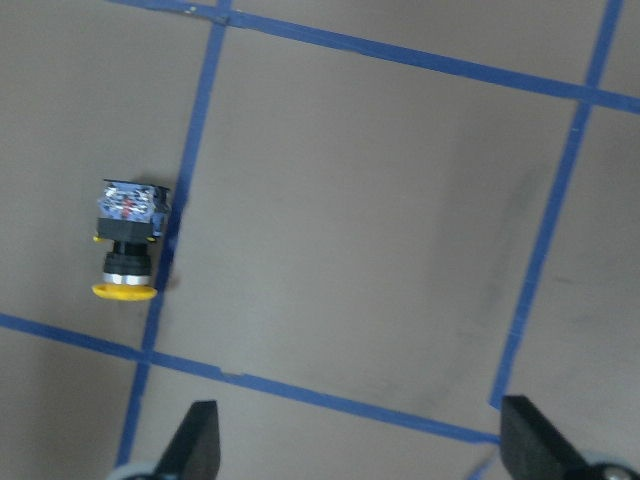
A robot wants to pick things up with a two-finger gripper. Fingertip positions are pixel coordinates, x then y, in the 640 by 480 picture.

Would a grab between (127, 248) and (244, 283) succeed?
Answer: No

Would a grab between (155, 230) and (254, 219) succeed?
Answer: No

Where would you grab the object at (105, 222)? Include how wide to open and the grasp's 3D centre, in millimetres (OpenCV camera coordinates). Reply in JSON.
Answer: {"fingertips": [[94, 231], [180, 243]], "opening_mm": 60, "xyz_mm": [-123, -3, 311]}

